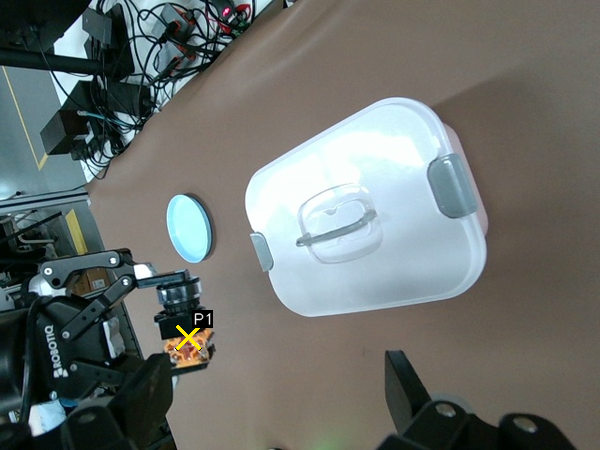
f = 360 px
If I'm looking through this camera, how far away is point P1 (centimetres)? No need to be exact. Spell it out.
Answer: Thirty centimetres.
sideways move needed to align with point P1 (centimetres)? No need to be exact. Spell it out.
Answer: Left eight centimetres.
